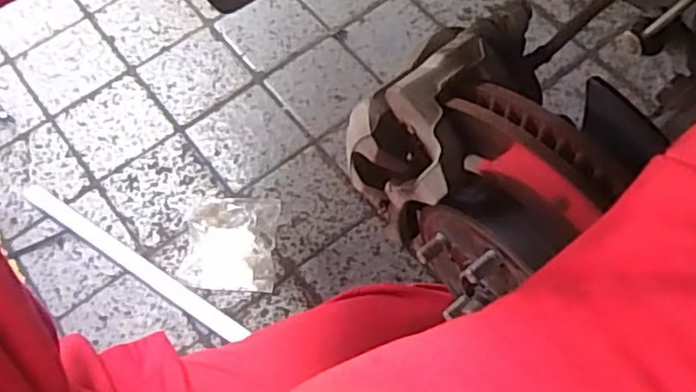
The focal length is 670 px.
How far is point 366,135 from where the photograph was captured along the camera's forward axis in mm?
450

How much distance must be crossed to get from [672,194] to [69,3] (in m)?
1.153

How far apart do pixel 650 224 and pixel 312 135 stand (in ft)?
2.864

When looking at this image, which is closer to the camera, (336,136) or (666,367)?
(666,367)

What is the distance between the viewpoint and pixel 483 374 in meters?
0.200

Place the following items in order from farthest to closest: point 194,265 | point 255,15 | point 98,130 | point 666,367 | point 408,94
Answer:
point 255,15
point 98,130
point 194,265
point 408,94
point 666,367

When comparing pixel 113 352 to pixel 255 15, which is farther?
pixel 255 15

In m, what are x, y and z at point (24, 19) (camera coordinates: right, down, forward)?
(-0.547, -0.299, 1.133)

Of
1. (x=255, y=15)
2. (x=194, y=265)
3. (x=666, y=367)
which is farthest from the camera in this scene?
(x=255, y=15)

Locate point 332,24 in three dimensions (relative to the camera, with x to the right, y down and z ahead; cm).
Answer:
(-2.6, -29.3, 114.8)

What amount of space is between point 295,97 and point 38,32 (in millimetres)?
452

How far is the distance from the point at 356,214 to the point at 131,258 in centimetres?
32.7

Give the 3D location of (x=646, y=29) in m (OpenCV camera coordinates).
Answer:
(0.276, -0.154, 0.620)

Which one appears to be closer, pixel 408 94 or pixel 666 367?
pixel 666 367

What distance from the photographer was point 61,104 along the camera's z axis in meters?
1.063

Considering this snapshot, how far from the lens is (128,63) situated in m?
1.102

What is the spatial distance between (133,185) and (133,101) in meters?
0.151

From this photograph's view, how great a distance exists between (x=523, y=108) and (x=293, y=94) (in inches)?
28.82

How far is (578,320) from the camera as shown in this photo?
0.187 meters

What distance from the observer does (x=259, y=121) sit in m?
1.059

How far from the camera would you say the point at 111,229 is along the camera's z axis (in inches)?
38.26

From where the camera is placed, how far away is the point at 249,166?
40.31 inches

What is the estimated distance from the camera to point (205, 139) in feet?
3.401
